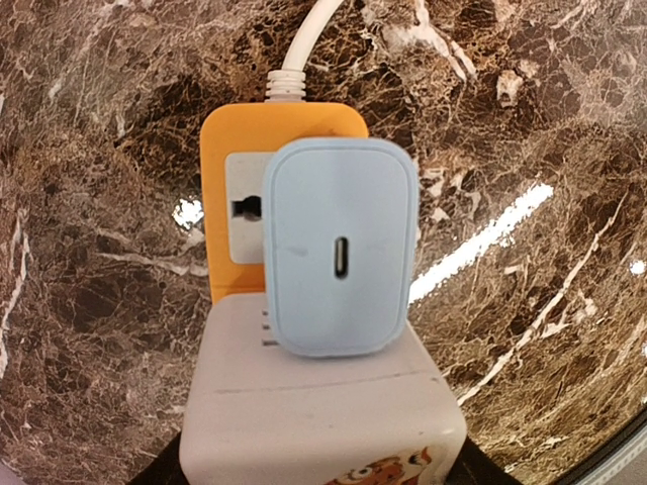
(1) In the wrist-mounted camera's picture, how far above or below the tool's aim does the adapter located at x=241, y=135 appear (cm)? Digits only. Positive means up.
Solution: 7.7
(2) What forward distance along the gripper's axis separates the fingertips from the adapter located at x=241, y=135 (cm)? Digits only.
Solution: 3.3
(3) how much do we shift the wrist sideways to center the fingers on the adapter located at x=241, y=135
Give it in cm. Digits only. Count right as positive.
Solution: -2.3
